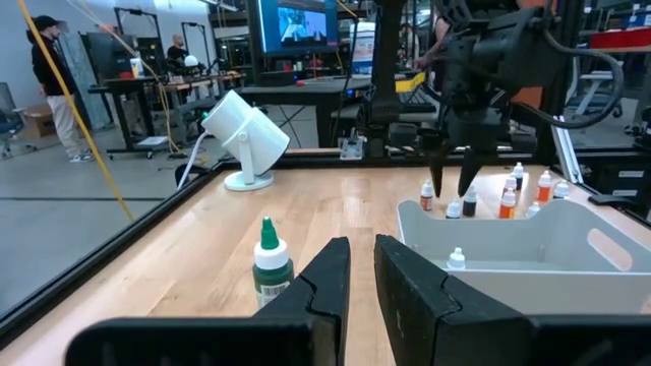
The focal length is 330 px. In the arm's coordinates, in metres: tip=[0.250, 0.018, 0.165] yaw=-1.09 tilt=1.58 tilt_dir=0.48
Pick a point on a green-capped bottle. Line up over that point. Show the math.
Green-capped bottle: pixel (271, 258)
Where the gripper would land: below the image
Error right in the image: about -0.060 m
Error up in the image: about 0.129 m
Image right, in the arm's axes = (cos(yaw), sin(yaw)) = (cos(-1.09), sin(-1.09)) = (0.462, -0.887)
Image up, in the arm's axes = (-sin(yaw), cos(yaw)) = (0.887, 0.462)
Move = error right * image right + error up * image up = -0.060 * (0.462, -0.887) + 0.129 * (0.887, 0.462) = (0.087, 0.113) m
Goal = tip + move = (0.250, 0.018) + (0.087, 0.113) = (0.337, 0.131) m
Length of the move = sqrt(0.087^2 + 0.113^2) = 0.143 m
Lined up to begin with (within 0.02 m)? 0.143 >= 0.02, so no
